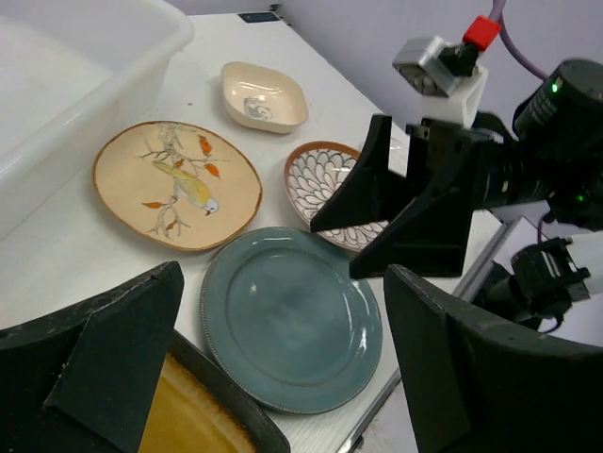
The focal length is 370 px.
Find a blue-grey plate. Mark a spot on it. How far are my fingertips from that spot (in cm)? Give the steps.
Where the fingertips would meet: at (281, 271), depth ≈ 14.9 cm
Blue-grey plate: at (294, 329), depth ≈ 42.1 cm
Ahead = object depth − fingertip depth = 42.1 − 14.9 = 27.2 cm
Right of the fingertips ≈ 0.5 cm
Down from the fingertips ≈ 9.6 cm
Distance = √(ahead² + right² + down²) = √(27.2² + 0.5² + 9.6²) = 28.8 cm
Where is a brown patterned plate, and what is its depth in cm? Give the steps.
Location: (171, 178)
Edges: (115, 137), (240, 229)
Span in the image = √((240 − 115)² + (229 − 137)²) = 155 px
Actual span ≈ 19.0 cm
Distance = focal length × actual span / span in the image = 370 × 19.0 / 155 = 45.4 cm
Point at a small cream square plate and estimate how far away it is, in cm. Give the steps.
Location: (265, 99)
Edges: (224, 90), (306, 106)
Span in the image = √((306 − 224)² + (106 − 90)²) = 84 px
Actual span ≈ 13.9 cm
Distance = focal length × actual span / span in the image = 370 × 13.9 / 84 = 61.2 cm
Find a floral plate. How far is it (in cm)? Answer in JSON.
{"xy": [318, 165], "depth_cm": 58.5}
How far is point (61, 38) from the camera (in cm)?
51.2
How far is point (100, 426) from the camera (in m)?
0.090
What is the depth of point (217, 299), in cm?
39.6
